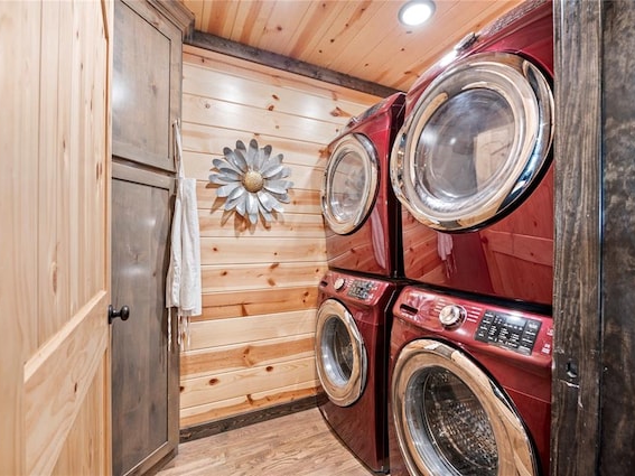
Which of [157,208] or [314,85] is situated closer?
[157,208]

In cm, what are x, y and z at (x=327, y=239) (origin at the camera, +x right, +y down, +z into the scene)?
(7, 1, 208)

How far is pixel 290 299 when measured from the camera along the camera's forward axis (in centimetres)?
207

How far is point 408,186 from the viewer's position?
1243 mm

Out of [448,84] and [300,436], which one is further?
[300,436]

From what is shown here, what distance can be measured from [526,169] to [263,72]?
174cm

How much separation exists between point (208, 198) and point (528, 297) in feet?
5.37

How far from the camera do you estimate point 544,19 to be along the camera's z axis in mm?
819

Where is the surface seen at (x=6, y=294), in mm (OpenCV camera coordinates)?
(-342, 61, 327)

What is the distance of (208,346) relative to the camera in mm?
1811

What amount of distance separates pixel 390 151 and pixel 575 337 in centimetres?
107

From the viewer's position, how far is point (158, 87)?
4.77 feet

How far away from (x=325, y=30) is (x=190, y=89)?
0.86 meters

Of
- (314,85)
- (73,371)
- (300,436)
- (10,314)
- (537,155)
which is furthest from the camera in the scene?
(314,85)

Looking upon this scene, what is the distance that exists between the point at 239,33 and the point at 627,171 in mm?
1969

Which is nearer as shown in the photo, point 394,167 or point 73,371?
point 73,371

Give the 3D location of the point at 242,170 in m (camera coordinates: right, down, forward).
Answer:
(-0.47, -0.43, 1.88)

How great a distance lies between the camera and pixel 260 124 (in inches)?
77.5

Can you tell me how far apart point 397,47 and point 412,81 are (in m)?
0.52

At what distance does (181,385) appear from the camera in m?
1.75

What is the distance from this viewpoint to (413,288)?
1.27 metres

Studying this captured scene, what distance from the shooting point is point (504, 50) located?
2.97 feet

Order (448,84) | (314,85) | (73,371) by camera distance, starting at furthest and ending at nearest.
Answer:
(314,85) > (448,84) > (73,371)
